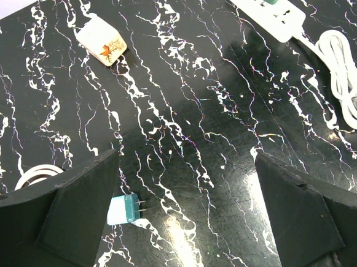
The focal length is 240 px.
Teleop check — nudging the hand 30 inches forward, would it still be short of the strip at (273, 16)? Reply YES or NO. NO
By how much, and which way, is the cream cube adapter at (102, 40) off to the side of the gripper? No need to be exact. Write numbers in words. left six inches
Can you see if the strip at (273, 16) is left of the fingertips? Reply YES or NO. NO
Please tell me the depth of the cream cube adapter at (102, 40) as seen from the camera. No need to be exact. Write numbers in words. sixteen inches
